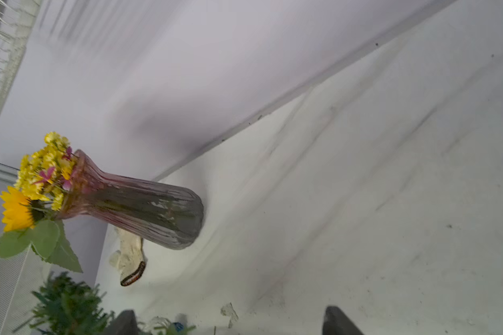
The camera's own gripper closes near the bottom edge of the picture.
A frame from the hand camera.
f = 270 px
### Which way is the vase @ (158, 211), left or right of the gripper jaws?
left

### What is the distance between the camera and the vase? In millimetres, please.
426mm

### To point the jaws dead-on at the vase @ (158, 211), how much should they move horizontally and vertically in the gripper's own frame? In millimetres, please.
112mm to the left, 157mm down

